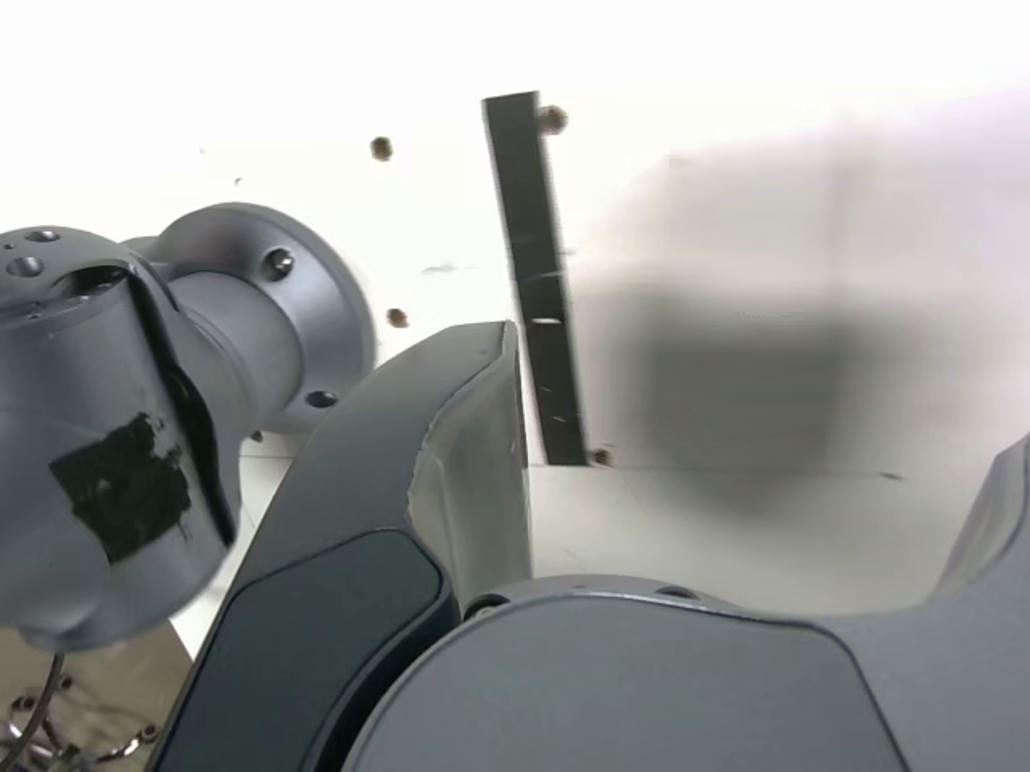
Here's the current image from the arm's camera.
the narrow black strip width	1.8 centimetres
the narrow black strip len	14.8 centimetres
